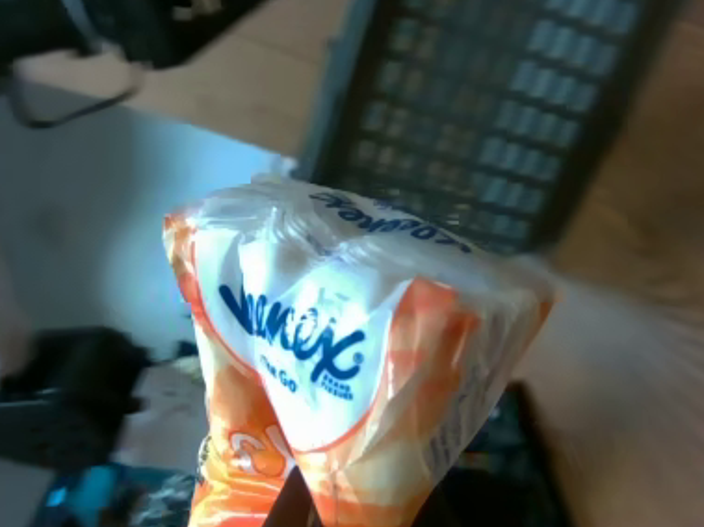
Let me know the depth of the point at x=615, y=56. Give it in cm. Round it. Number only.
55
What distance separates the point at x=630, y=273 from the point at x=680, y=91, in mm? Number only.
160
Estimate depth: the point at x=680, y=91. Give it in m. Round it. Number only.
0.50
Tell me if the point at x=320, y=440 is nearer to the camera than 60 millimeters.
no
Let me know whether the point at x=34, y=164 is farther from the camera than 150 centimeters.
yes
